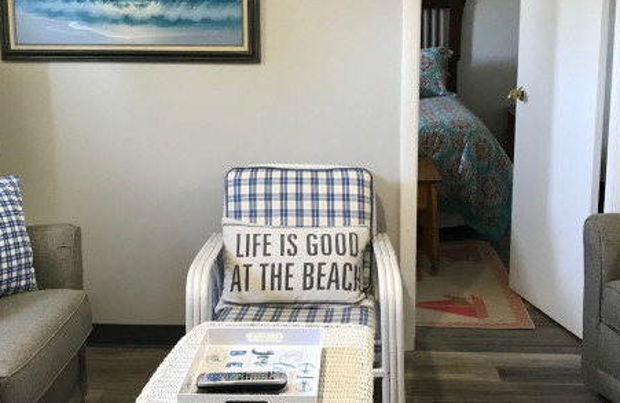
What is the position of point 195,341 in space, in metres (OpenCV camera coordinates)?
(-0.30, 0.37, 2.39)

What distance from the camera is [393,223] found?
11.7ft

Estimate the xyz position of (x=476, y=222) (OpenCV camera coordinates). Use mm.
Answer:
(942, 117, 5126)

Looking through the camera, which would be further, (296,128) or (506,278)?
(506,278)

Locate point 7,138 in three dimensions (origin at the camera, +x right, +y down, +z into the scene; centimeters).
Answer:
(-121, -25, 359)

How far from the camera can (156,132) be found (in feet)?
11.7

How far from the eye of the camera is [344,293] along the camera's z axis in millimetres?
3022

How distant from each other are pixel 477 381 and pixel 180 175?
4.59 ft

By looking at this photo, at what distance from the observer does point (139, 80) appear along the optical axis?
11.6 ft

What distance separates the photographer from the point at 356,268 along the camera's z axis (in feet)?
10.0

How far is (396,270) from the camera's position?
2.96 meters

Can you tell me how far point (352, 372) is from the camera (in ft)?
7.20

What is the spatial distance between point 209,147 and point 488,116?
12.1 feet

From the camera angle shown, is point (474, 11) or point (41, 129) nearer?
point (41, 129)

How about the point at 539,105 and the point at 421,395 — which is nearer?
the point at 421,395

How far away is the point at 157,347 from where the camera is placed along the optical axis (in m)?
3.74

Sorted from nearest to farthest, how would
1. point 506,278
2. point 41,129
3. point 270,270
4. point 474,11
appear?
point 270,270, point 41,129, point 506,278, point 474,11

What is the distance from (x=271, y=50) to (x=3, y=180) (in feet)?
3.76

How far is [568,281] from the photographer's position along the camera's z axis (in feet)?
12.7

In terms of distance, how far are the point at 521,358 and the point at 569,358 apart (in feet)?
0.63

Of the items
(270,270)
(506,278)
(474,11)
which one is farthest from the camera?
(474,11)

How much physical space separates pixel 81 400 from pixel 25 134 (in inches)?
44.0

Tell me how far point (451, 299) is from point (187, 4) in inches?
73.9
